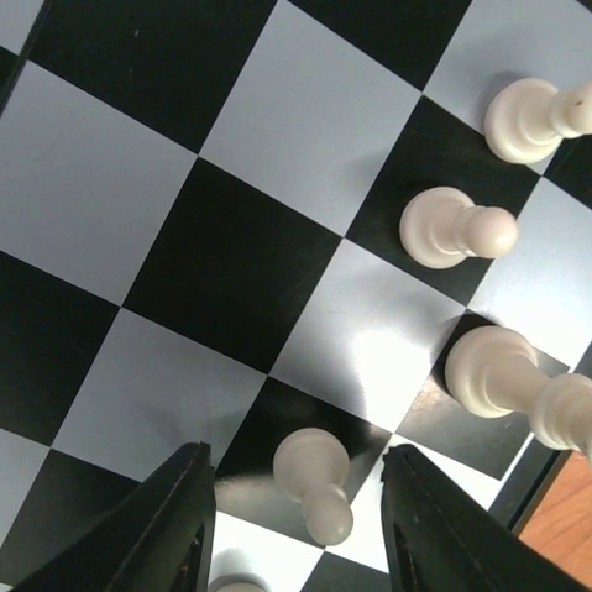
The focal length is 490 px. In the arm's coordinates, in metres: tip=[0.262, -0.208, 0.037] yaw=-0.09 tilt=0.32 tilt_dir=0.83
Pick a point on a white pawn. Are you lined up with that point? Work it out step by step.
White pawn: pixel (532, 116)
Going straight down, the gripper lands at: (299, 474)
Error right in the image ≈ 0.043 m
Error up in the image ≈ 0.068 m
Image right, in the arm's axes = (cos(yaw), sin(yaw)) = (cos(-0.09), sin(-0.09)) = (0.996, -0.090)
Image up, in the arm's axes = (-sin(yaw), cos(yaw)) = (0.090, 0.996)
Move = error right × image right + error up × image up = 0.043 × (0.996, -0.090) + 0.068 × (0.090, 0.996) = (0.049, 0.064) m
New position = tip + move = (0.262, -0.208) + (0.049, 0.064) = (0.311, -0.144) m
Length of the move = √(0.049² + 0.064²) = 0.081 m
Lined up (within 0.02 m)? 0.081 ≥ 0.02, so no
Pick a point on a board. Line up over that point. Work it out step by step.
Board: pixel (155, 192)
Going straight down, the gripper lands at: (299, 474)
Error right in the image ≈ -0.025 m
Error up in the image ≈ 0.055 m
Image right, in the arm's axes = (cos(yaw), sin(yaw)) = (cos(-0.09), sin(-0.09)) = (0.996, -0.090)
Image up, in the arm's axes = (-sin(yaw), cos(yaw)) = (0.090, 0.996)
Move = error right × image right + error up × image up = -0.025 × (0.996, -0.090) + 0.055 × (0.090, 0.996) = (-0.020, 0.057) m
New position = tip + move = (0.262, -0.208) + (-0.020, 0.057) = (0.242, -0.151) m
Length of the move = √((-0.020)² + 0.057²) = 0.060 m
Lined up before moving (within 0.02 m)? 0.060 ≥ 0.02, so no
